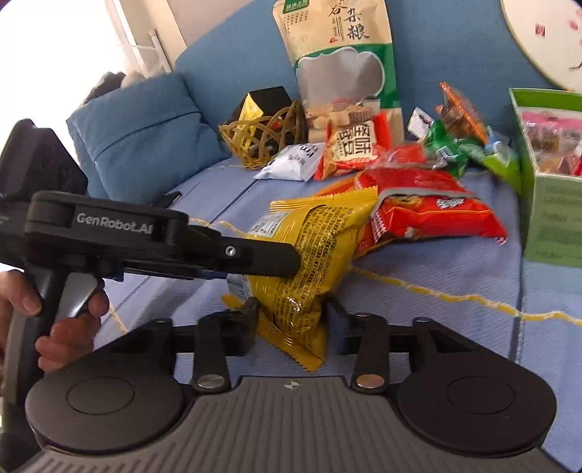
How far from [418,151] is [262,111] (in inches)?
9.03

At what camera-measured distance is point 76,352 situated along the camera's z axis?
0.108 meters

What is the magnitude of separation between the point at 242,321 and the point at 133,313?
18.6 centimetres

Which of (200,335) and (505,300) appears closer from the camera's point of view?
(200,335)

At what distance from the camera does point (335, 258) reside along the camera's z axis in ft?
0.411

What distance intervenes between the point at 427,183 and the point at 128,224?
0.606 ft

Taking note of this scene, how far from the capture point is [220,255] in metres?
0.105

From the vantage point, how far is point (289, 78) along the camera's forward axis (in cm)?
41.5

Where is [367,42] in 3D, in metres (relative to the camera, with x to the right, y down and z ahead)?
(0.092, -0.245, 0.269)

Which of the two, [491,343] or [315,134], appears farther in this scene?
[315,134]

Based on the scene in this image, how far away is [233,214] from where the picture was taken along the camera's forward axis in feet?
1.018

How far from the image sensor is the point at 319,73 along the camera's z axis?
12.31 inches

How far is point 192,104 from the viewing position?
582mm

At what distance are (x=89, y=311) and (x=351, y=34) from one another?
38.6cm

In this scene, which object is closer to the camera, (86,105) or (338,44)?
(338,44)

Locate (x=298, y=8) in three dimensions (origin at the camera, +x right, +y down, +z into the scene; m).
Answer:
(0.006, -0.348, 0.305)

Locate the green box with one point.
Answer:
[549, 204]

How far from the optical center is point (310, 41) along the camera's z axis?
301 millimetres
